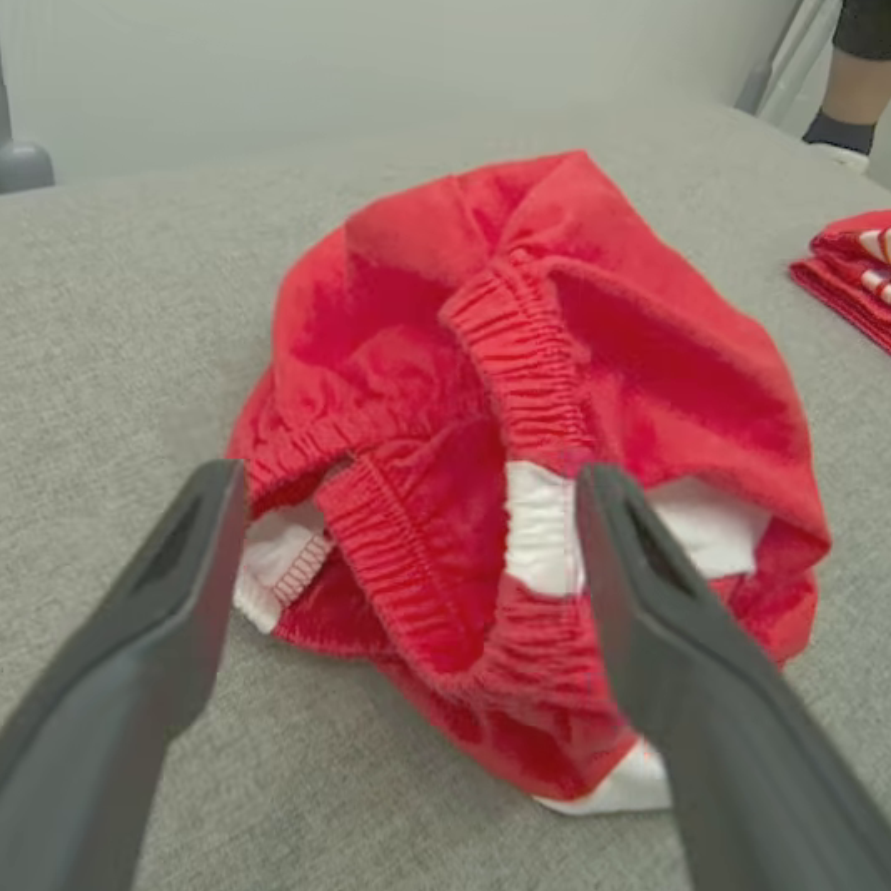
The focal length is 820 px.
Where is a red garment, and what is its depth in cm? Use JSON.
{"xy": [506, 341], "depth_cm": 15.0}
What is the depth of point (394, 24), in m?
0.73
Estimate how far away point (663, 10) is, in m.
0.91
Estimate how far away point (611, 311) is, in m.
0.17
